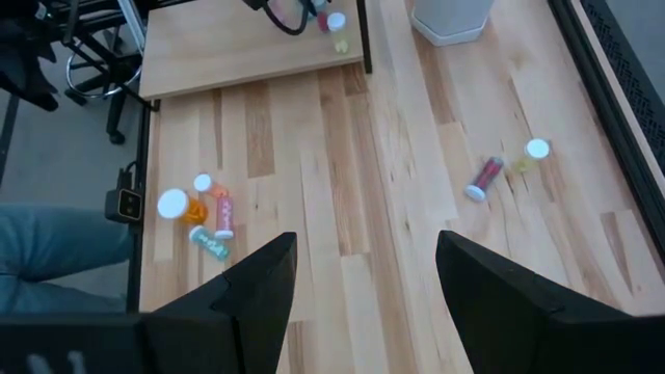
Which way, right or left in the image, would the cap seen at x=174, y=198 be shoved if the pale yellowish bottle seen at x=536, y=149 were pushed straight into it?
A. right B. left
B
If this photo were flipped left to right, which half would the pale yellowish bottle seen at x=536, y=149 appear in, right or left?
A. left B. right
A
Which way should the gripper drift, right or left, to bump into the cap seen at x=174, y=198?
A. right B. left
B
